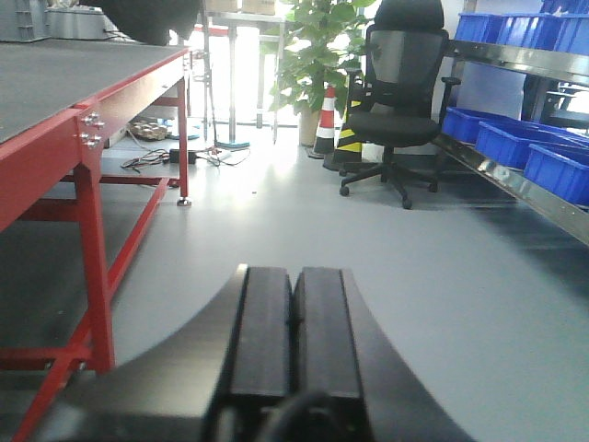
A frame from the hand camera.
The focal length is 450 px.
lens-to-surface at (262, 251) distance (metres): 2.00
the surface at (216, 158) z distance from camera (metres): 3.12
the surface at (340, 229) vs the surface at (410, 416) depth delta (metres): 2.18
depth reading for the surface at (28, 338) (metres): 1.40
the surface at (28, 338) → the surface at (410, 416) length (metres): 1.61
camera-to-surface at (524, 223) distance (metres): 2.46
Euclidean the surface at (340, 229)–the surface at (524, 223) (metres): 1.02
